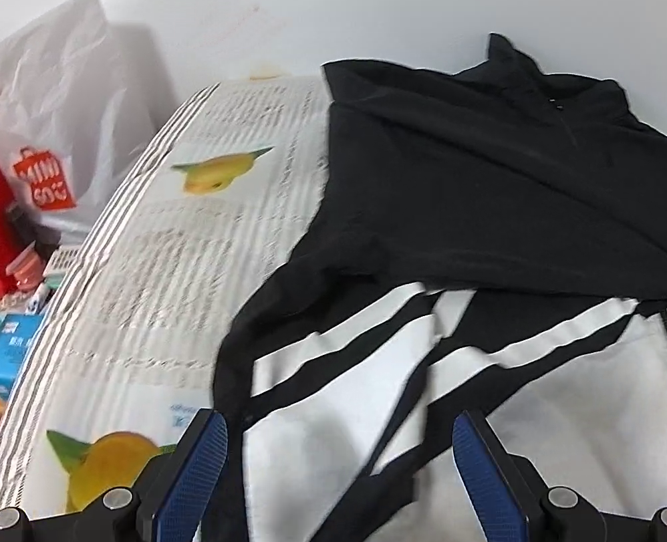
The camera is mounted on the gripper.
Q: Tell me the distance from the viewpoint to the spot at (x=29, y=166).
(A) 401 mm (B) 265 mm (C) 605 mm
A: (A) 401 mm
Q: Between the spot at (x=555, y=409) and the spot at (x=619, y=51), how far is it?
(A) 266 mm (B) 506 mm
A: (B) 506 mm
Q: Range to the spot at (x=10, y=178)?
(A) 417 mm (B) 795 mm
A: (A) 417 mm
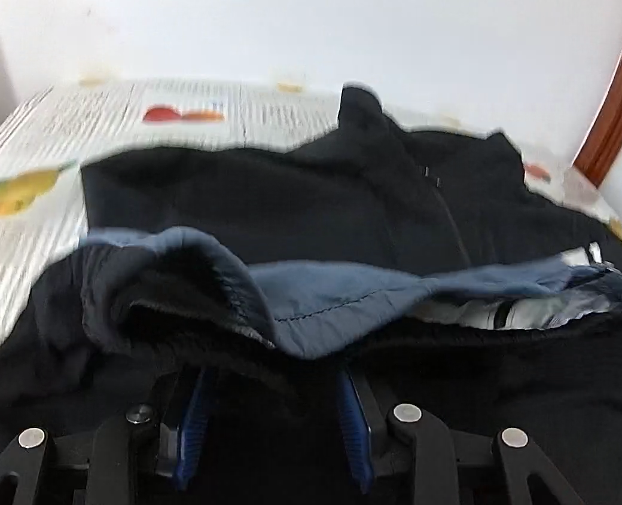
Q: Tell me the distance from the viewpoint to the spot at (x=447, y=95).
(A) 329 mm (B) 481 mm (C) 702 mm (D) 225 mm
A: (B) 481 mm
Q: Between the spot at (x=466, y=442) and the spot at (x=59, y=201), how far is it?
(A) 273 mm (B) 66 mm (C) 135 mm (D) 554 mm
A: (A) 273 mm
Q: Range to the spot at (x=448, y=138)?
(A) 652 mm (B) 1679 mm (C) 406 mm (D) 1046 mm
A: (C) 406 mm
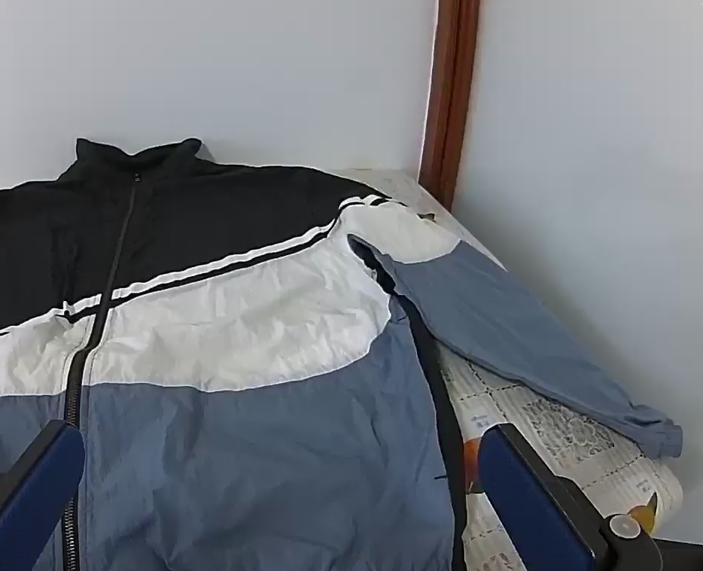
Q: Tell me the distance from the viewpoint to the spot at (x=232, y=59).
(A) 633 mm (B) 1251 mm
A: (A) 633 mm
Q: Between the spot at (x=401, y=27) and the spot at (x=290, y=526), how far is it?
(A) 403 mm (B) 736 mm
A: (B) 736 mm
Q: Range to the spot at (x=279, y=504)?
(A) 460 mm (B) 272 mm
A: (B) 272 mm
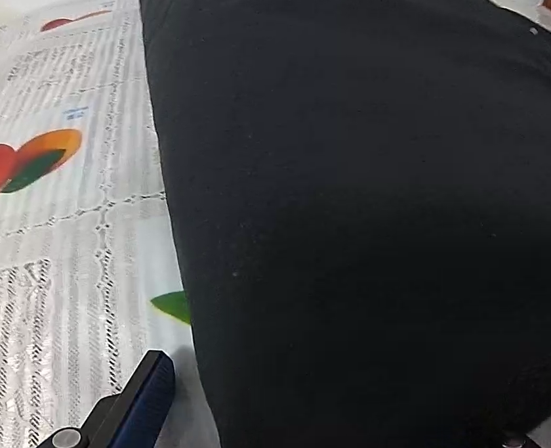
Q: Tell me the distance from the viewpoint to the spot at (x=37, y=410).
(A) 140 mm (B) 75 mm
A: (A) 140 mm
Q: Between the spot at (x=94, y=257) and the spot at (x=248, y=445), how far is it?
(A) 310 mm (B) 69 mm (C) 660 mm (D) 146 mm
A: (D) 146 mm
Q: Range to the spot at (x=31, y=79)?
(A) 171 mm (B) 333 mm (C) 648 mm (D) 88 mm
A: (B) 333 mm
